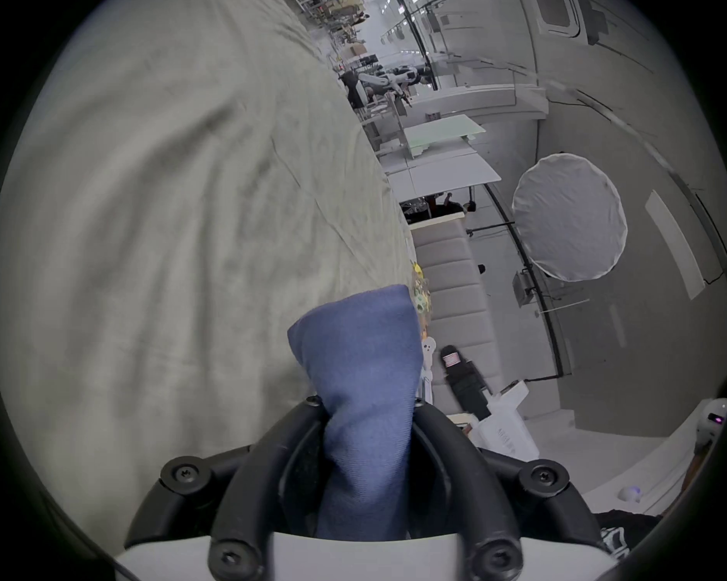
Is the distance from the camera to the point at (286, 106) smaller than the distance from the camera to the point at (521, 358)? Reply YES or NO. YES
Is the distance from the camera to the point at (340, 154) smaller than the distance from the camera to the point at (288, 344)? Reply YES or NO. NO
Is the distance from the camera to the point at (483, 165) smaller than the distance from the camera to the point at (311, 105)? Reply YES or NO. NO
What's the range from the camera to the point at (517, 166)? about 5882 millimetres
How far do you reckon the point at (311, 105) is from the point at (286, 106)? about 119 millimetres
